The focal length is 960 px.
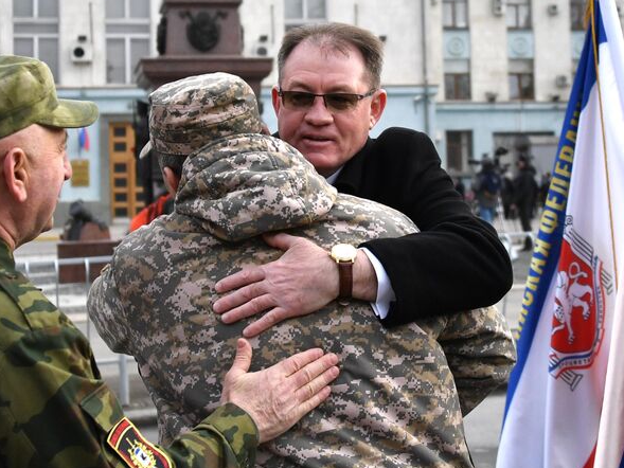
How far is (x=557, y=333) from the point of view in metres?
3.80

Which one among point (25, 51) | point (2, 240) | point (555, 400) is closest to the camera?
point (2, 240)

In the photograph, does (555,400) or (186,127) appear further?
(555,400)

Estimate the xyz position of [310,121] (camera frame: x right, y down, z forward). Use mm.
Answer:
(-3, -284, 2435)

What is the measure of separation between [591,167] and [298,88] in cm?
189

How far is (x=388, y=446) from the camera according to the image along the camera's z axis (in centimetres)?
180

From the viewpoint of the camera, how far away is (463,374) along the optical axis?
6.85 feet

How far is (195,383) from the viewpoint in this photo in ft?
6.10

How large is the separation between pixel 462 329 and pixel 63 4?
31.7 metres

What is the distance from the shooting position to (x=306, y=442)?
5.88 ft

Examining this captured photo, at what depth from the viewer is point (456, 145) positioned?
38761 mm

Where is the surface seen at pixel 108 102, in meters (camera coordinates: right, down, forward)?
(-6.57, -4.26, 31.13)

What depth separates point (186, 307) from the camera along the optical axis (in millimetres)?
1843

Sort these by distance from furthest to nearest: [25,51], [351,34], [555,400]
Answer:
[25,51] > [555,400] > [351,34]

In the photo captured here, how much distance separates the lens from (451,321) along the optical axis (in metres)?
2.01

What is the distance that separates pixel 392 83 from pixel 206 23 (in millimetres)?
21466

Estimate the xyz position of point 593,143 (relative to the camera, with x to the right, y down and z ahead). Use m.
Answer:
(1.13, -0.36, 3.90)

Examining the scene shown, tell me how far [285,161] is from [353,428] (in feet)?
1.70

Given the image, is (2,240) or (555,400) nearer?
(2,240)

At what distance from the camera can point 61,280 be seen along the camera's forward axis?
7974 millimetres

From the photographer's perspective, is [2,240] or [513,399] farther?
[513,399]

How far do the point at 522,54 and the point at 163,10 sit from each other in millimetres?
28675

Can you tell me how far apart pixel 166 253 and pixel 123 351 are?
1.18ft
